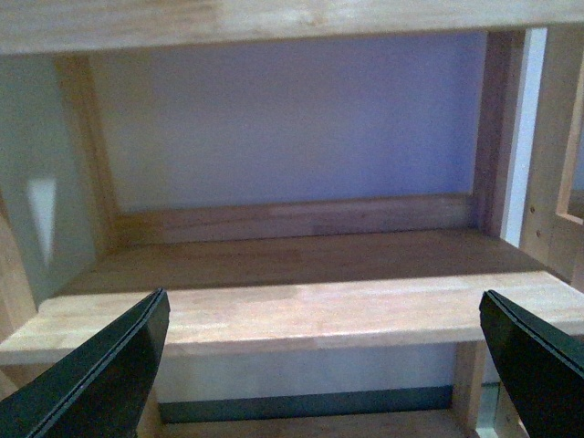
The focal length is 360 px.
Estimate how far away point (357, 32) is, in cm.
27.0
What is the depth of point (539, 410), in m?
0.079
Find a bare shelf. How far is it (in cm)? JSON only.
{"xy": [301, 315], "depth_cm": 39.3}
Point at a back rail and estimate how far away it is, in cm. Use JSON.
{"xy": [292, 219], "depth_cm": 61.7}
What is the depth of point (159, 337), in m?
0.096
